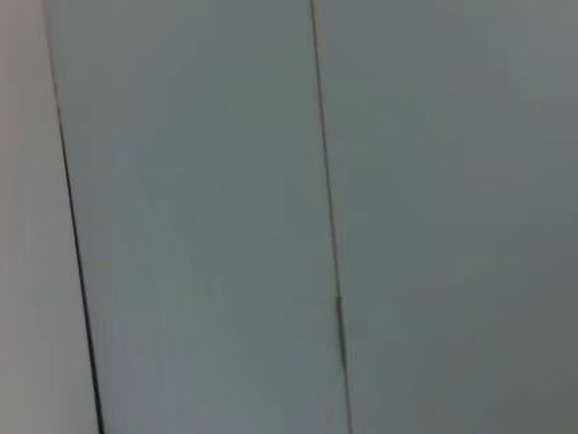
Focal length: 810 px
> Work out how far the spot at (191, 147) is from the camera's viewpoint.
approx. 63.5 cm
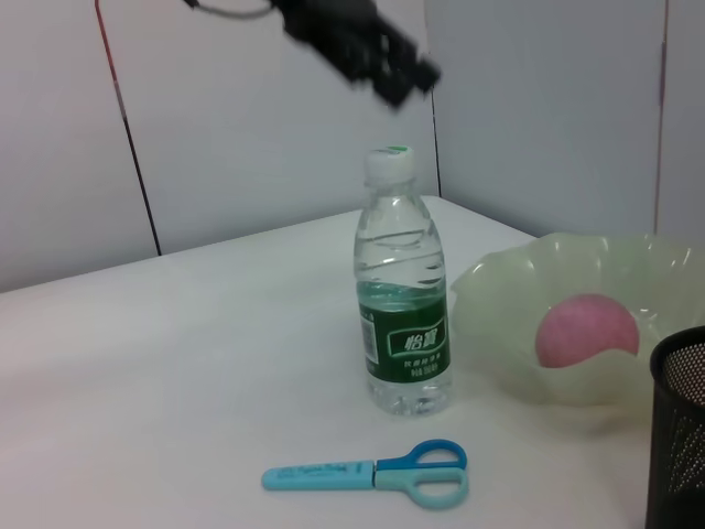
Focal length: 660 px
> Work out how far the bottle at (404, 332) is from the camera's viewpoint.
approx. 43.0 cm
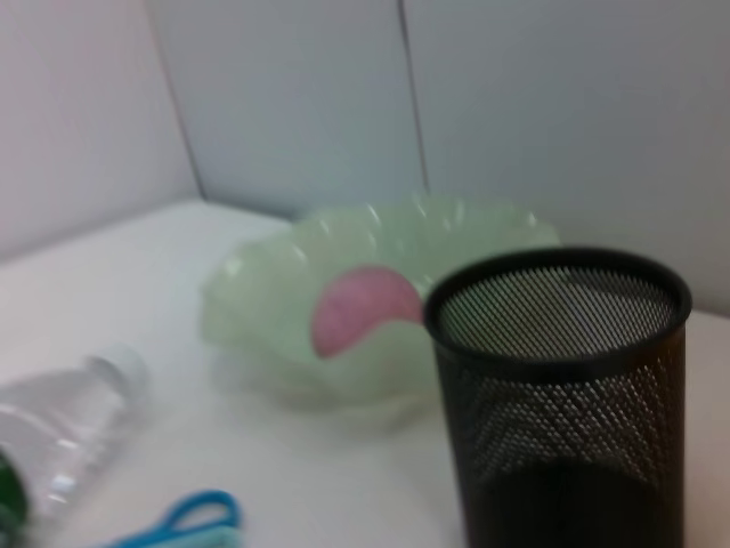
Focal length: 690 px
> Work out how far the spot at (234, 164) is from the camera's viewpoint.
approx. 79.2 cm
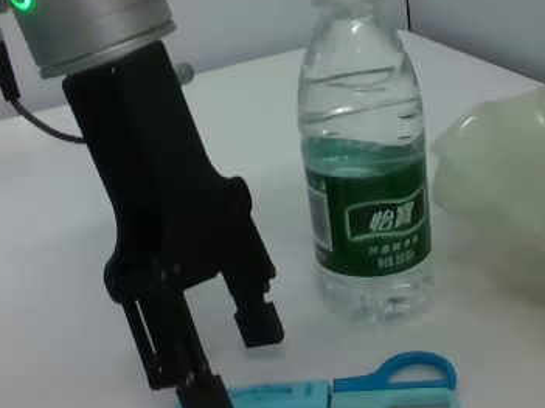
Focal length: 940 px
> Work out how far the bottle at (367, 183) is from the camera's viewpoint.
approx. 43.5 cm
